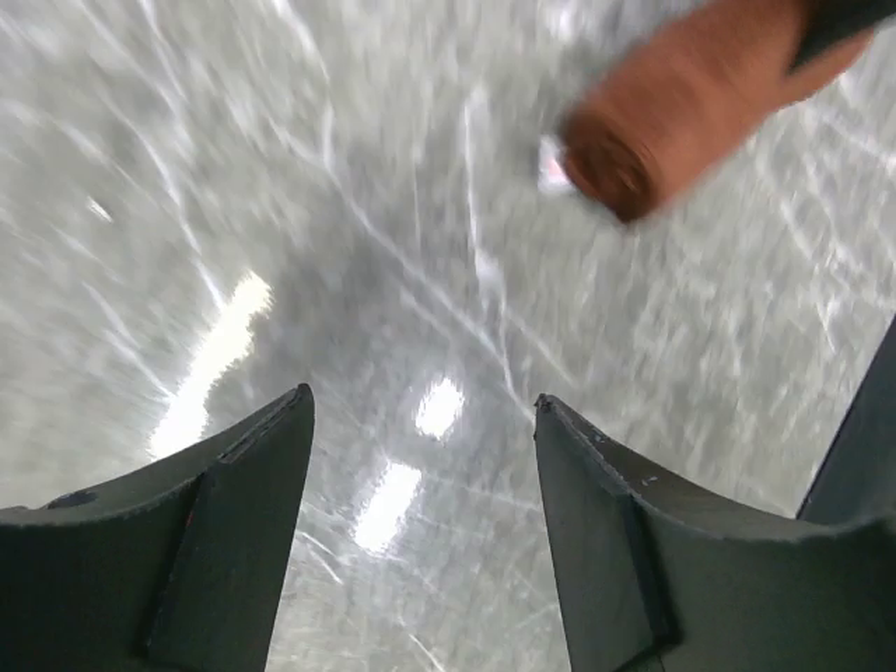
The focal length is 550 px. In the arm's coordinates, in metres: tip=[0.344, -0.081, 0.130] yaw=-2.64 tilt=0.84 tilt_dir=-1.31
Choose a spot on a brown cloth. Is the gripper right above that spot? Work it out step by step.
Brown cloth: pixel (692, 91)
Where the gripper would land: (370, 357)
Error right in the picture ≈ 0.127 m
Error up in the picture ≈ 0.117 m
Picture right, in the arm's axes = (cos(yaw), sin(yaw)) = (cos(-2.64), sin(-2.64)) = (-0.877, -0.481)
Picture up, in the arm's axes = (-sin(yaw), cos(yaw)) = (0.481, -0.877)
Move = error right × picture right + error up × picture up = 0.127 × (-0.877, -0.481) + 0.117 × (0.481, -0.877) = (-0.055, -0.164) m
New position = tip + move = (0.344, -0.081) + (-0.055, -0.164) = (0.289, -0.245) m
Distance to move = √((-0.055)² + (-0.164)²) = 0.173 m
Lined up (within 0.02 m)? 0.173 ≥ 0.02, so no
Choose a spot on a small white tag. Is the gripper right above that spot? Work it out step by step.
Small white tag: pixel (552, 178)
Where the gripper would land: (370, 357)
Error right in the picture ≈ 0.097 m
Error up in the picture ≈ 0.094 m
Picture right, in the arm's axes = (cos(yaw), sin(yaw)) = (cos(-2.64), sin(-2.64)) = (-0.877, -0.481)
Picture up, in the arm's axes = (-sin(yaw), cos(yaw)) = (0.481, -0.877)
Move = error right × picture right + error up × picture up = 0.097 × (-0.877, -0.481) + 0.094 × (0.481, -0.877) = (-0.040, -0.129) m
New position = tip + move = (0.344, -0.081) + (-0.040, -0.129) = (0.304, -0.210) m
Distance to move = √((-0.040)² + (-0.129)²) = 0.135 m
Lined up (within 0.02 m)? 0.135 ≥ 0.02, so no
